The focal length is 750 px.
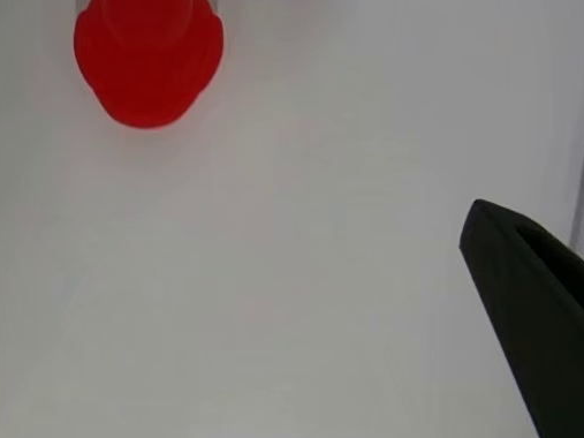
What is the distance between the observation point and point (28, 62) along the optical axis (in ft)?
0.80

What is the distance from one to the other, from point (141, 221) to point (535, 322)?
16.6cm

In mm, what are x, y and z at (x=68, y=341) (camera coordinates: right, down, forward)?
(-78, 43, 250)

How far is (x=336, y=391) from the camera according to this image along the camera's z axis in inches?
10.44

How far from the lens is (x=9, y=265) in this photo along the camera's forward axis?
24.6 centimetres

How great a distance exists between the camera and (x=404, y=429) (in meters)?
0.27

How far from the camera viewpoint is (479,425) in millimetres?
273

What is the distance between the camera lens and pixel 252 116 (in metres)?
0.26

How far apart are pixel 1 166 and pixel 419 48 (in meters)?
0.15

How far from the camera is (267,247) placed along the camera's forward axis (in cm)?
25.9

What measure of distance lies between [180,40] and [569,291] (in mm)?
144

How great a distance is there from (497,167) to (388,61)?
0.167ft

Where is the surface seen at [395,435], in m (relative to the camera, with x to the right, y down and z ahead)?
(0.035, 0.076, 0.269)

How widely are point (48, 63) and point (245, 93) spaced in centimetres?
6.8

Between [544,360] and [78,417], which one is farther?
[78,417]

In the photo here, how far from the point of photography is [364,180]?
0.864 feet

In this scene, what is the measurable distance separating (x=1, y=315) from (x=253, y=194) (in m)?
0.10

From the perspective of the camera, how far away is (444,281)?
0.27 m

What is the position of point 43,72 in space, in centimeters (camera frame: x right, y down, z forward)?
(-8.5, -5.1, 24.5)
